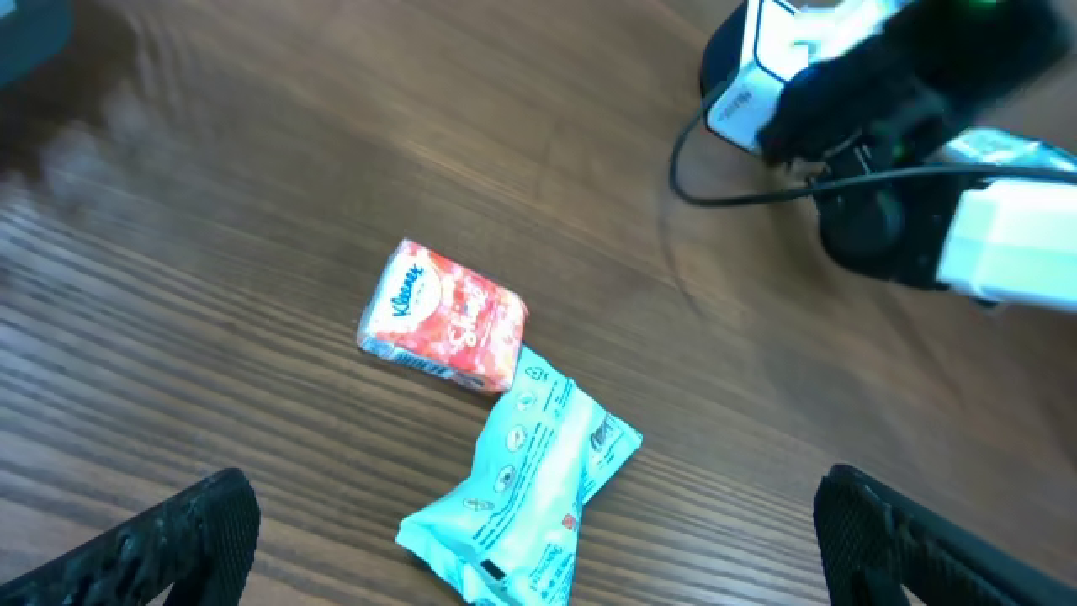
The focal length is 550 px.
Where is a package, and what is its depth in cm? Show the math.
Location: (443, 318)
Endpoints: (377, 289), (517, 358)
Size in pixels = √((517 − 377)² + (358 − 289)²) = 156 px
True size ≈ 7.2 cm
Depth = focal length × true size ÷ size in pixels = 550 × 7.2 ÷ 156 = 25.4 cm
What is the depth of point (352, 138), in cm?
30.8
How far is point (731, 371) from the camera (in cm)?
38.3
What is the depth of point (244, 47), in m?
0.299
